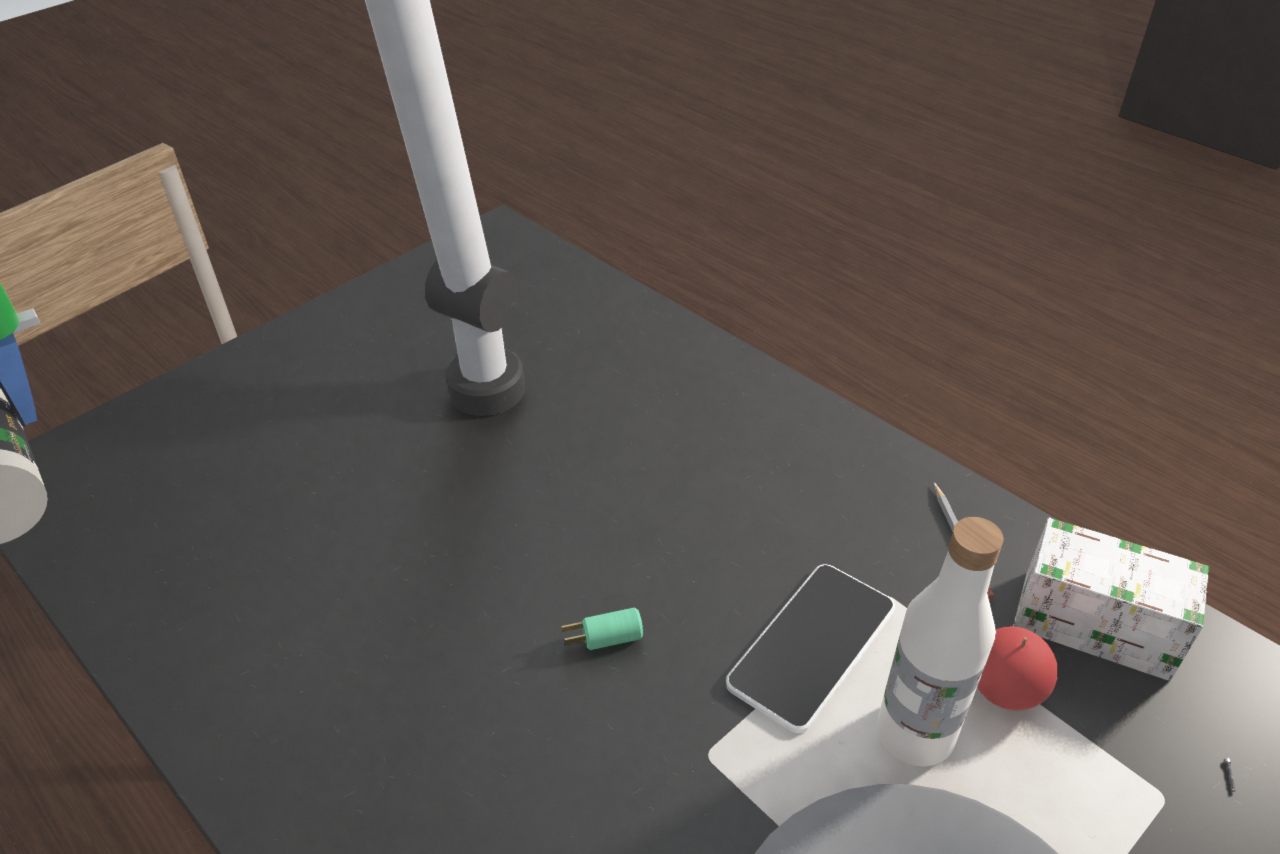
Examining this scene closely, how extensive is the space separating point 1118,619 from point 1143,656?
43 mm

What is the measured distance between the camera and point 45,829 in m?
1.658

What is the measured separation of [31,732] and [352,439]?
46.33 inches

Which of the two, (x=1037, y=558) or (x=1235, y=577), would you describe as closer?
(x=1037, y=558)

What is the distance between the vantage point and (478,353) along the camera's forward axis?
40.57 inches

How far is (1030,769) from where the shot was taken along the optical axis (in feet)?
2.544

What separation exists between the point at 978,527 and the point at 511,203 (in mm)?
2550

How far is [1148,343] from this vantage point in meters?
2.507

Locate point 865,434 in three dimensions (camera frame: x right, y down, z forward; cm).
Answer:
(22.7, 0.8, 104.2)

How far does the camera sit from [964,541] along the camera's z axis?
2.094 feet

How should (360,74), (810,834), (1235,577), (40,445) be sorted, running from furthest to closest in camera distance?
(360,74) > (1235,577) > (40,445) > (810,834)

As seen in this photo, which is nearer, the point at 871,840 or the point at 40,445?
the point at 871,840

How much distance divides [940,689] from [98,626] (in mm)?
692

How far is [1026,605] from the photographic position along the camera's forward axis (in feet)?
2.771

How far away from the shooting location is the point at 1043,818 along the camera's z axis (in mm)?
748

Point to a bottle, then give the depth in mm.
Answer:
[942, 650], 683 mm

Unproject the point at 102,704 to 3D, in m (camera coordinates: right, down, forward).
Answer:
(-0.948, 0.489, 1.823)

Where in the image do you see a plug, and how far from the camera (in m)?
(607,629), 0.844 m

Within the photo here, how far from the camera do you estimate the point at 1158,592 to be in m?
0.802
